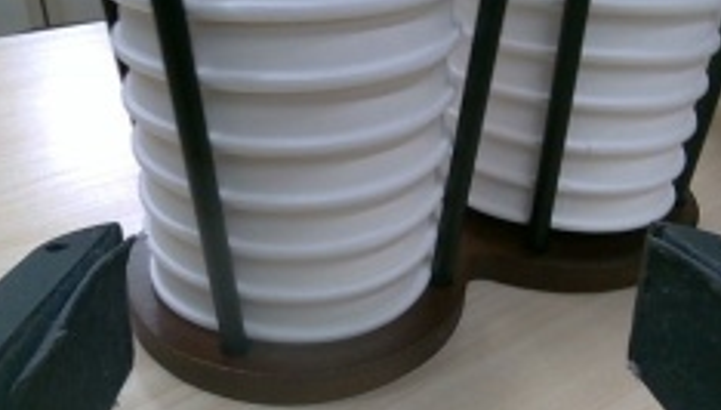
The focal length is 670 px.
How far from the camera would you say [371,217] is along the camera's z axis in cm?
16.4

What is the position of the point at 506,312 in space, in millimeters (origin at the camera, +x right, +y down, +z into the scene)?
(45, 33, 210)

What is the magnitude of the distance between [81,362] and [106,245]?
1.8cm

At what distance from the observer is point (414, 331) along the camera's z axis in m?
0.18

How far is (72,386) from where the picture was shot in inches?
2.98

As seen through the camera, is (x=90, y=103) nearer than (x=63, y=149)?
No

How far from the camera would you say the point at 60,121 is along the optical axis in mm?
325

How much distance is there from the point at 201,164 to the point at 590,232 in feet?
0.45

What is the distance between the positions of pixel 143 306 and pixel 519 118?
12.4cm

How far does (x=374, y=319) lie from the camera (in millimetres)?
181

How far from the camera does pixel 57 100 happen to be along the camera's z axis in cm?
35.1

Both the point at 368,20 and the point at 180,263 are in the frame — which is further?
the point at 180,263

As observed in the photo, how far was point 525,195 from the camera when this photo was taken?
213mm

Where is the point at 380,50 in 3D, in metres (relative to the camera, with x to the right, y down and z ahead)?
(0.004, -0.032, 0.142)

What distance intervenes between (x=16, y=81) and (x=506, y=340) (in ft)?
1.03

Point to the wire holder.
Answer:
[309,359]

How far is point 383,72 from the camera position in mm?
144

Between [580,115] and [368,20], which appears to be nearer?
[368,20]
